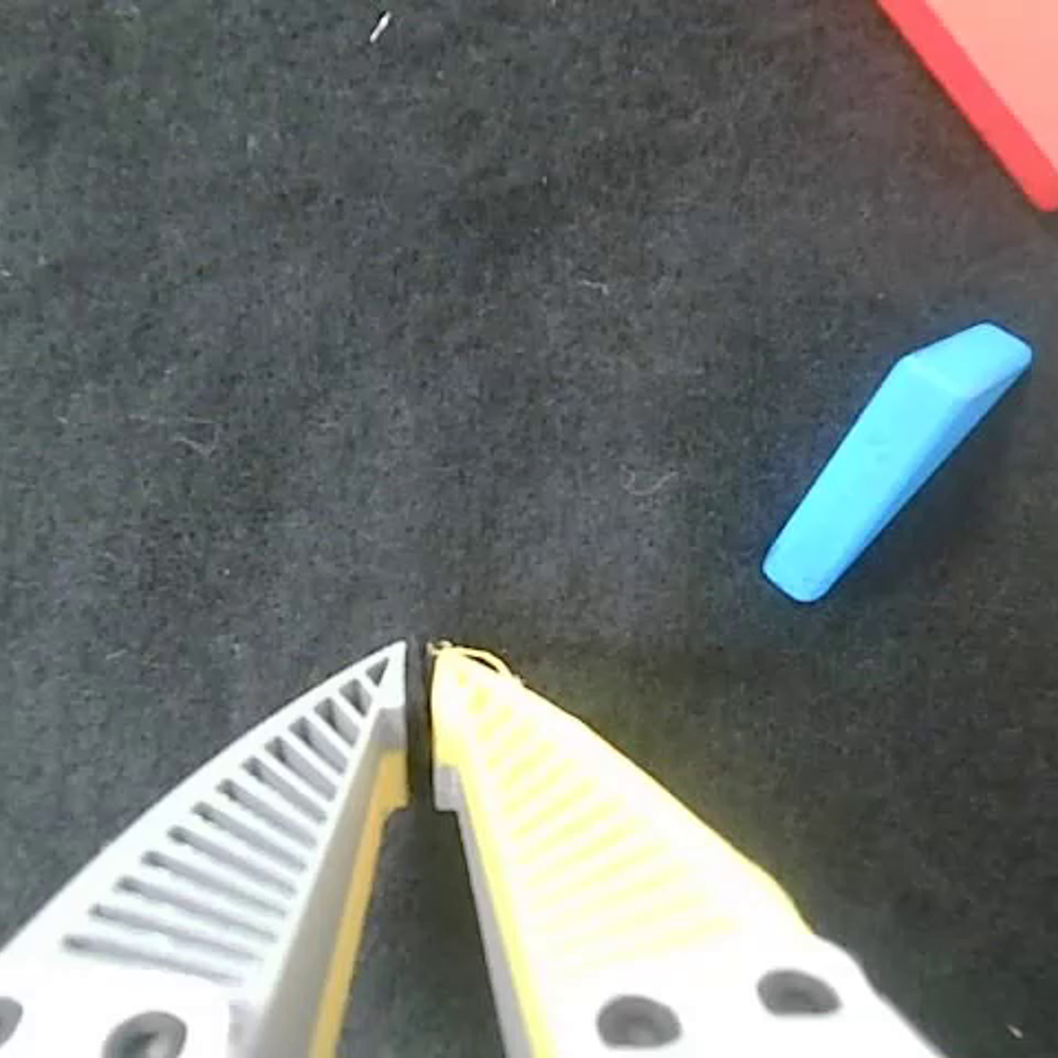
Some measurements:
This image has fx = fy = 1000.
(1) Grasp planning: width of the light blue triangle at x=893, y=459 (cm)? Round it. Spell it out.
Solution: One centimetre.
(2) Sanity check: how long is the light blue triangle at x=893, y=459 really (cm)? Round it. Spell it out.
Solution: Five centimetres.
